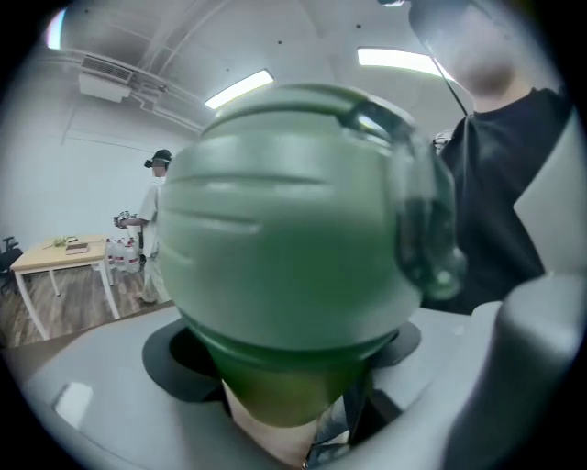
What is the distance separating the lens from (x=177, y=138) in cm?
215.6
